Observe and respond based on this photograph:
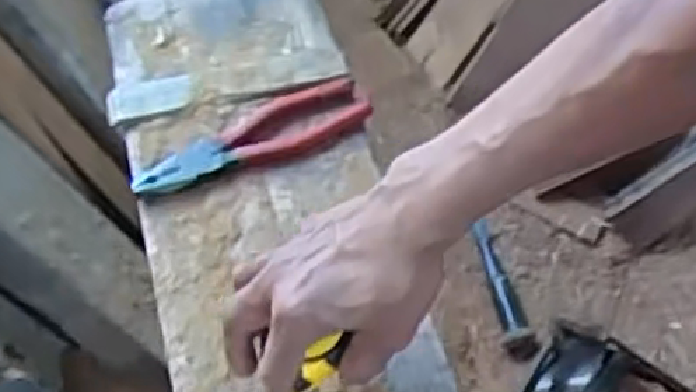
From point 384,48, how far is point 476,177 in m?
1.042

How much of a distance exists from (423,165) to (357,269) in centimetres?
6.4

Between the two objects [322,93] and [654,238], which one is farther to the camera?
[654,238]

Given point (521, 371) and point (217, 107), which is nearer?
point (217, 107)

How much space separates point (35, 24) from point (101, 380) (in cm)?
41.0

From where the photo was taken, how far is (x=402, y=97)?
1.432m

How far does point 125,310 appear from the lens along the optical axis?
106.5 centimetres

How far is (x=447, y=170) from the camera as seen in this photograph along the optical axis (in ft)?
1.605

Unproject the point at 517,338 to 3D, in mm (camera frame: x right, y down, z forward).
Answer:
(229, 192, 1291)

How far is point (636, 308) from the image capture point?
1322 mm

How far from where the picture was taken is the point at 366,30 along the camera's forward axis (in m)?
1.513

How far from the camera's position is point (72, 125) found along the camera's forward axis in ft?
3.476

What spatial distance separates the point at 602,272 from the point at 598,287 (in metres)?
0.023

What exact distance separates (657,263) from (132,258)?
74.7cm

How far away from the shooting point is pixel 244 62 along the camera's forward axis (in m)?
0.790

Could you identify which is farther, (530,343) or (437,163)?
(530,343)

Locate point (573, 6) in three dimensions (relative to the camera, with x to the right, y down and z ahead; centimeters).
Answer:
(32.1, -27.0, 137.2)

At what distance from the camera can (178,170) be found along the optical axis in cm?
71.5

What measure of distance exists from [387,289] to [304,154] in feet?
0.850

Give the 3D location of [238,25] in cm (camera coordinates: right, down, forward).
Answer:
(-9.4, -14.6, 82.3)

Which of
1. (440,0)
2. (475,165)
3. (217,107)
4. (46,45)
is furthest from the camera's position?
(440,0)

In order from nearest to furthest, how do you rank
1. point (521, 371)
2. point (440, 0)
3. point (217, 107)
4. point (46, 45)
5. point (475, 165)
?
1. point (475, 165)
2. point (217, 107)
3. point (46, 45)
4. point (521, 371)
5. point (440, 0)

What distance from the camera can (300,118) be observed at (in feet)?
2.499
